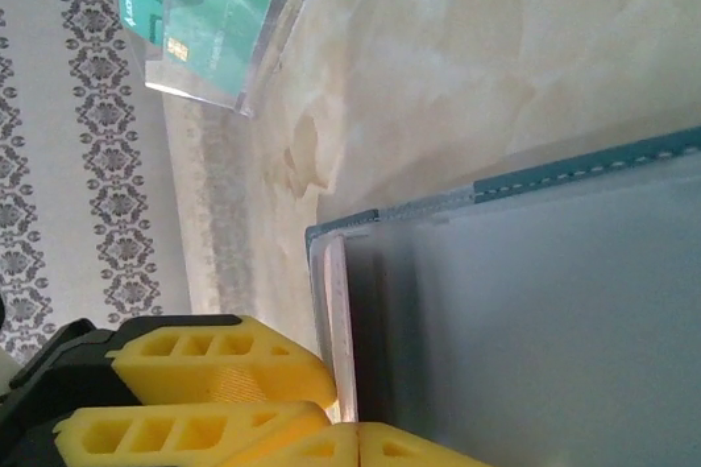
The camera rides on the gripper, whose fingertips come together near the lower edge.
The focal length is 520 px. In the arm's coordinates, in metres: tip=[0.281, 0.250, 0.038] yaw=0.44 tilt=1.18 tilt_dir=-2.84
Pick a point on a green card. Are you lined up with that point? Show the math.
Green card: pixel (215, 12)
Spot straight below the gripper: (463, 420)
Gap right in the picture ≈ -0.127 m
Gap up in the picture ≈ 0.086 m
Picture right, in the arm's axes = (cos(yaw), sin(yaw)) = (cos(0.44), sin(0.44)) = (0.905, 0.426)
Picture up, in the arm's axes = (-sin(yaw), cos(yaw)) = (-0.426, 0.905)
Move = gap right × picture right + gap up × picture up = -0.127 × (0.905, 0.426) + 0.086 × (-0.426, 0.905) = (-0.152, 0.024) m
Goal = tip + move = (0.281, 0.250) + (-0.152, 0.024) = (0.129, 0.274) m
Distance to move = √((-0.152)² + 0.024²) = 0.154 m
Lined up (within 0.02 m)? 0.154 ≥ 0.02, so no
